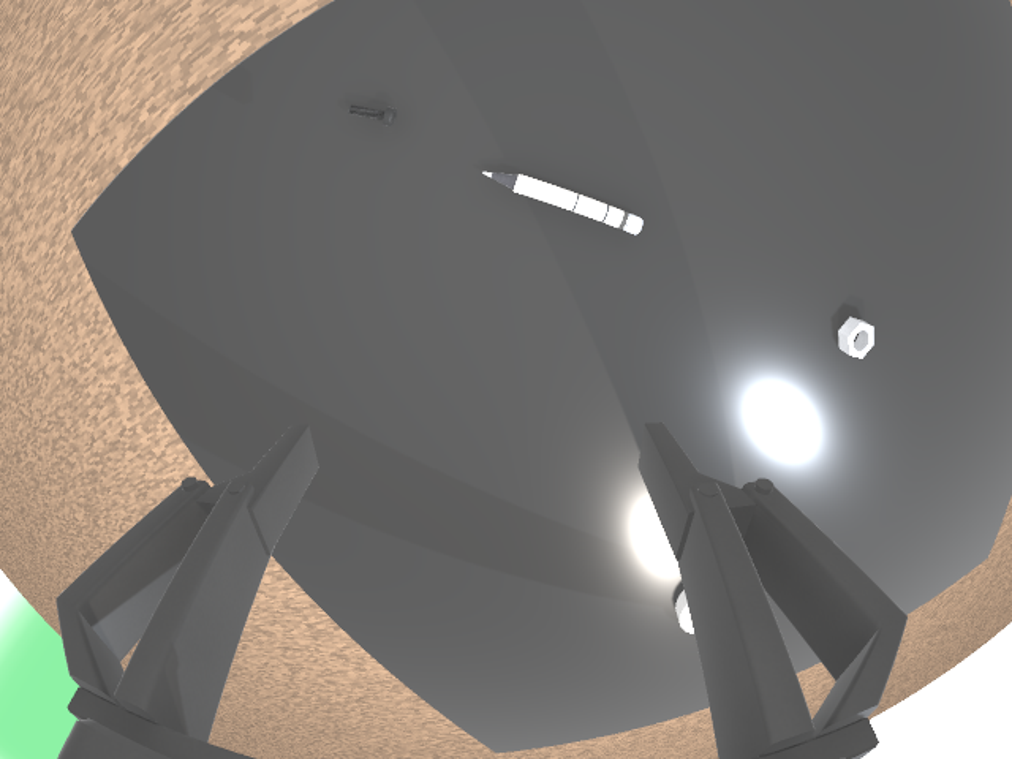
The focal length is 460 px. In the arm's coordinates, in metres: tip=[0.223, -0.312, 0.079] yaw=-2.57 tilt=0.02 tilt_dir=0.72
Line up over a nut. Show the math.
Nut: at (860, 340)
Where the gripper would land: (496, 302)
Error right in the picture ~ 0.272 m
Error up in the picture ~ -0.018 m
Picture right, in the arm's axes = (cos(yaw), sin(yaw)) = (cos(-2.57), sin(-2.57)) = (-0.841, -0.541)
Picture up, in the arm's axes = (-sin(yaw), cos(yaw)) = (0.541, -0.841)
Move = error right * picture right + error up * picture up = 0.272 * (-0.841, -0.541) + (-0.018) * (0.541, -0.841) = (-0.238, -0.132) m
New position = tip + move = (0.223, -0.312) + (-0.238, -0.132) = (-0.015, -0.444) m
Length of the move = sqrt((-0.238)**2 + (-0.132)**2) = 0.272 m
Lined up already (within 0.02 m)? 0.272 >= 0.02, so no
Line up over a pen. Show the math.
Pen: at (570, 201)
Where the gripper would land: (496, 302)
Error right in the picture ~ 0.043 m
Error up in the picture ~ 0.061 m
Picture right, in the arm's axes = (cos(yaw), sin(yaw)) = (cos(-2.57), sin(-2.57)) = (-0.841, -0.541)
Picture up, in the arm's axes = (-sin(yaw), cos(yaw)) = (0.541, -0.841)
Move = error right * picture right + error up * picture up = 0.043 * (-0.841, -0.541) + 0.061 * (0.541, -0.841) = (-0.003, -0.075) m
New position = tip + move = (0.223, -0.312) + (-0.003, -0.075) = (0.220, -0.387) m
Length of the move = sqrt((-0.003)**2 + (-0.075)**2) = 0.075 m
Lined up already (within 0.02 m)? 0.075 >= 0.02, so no
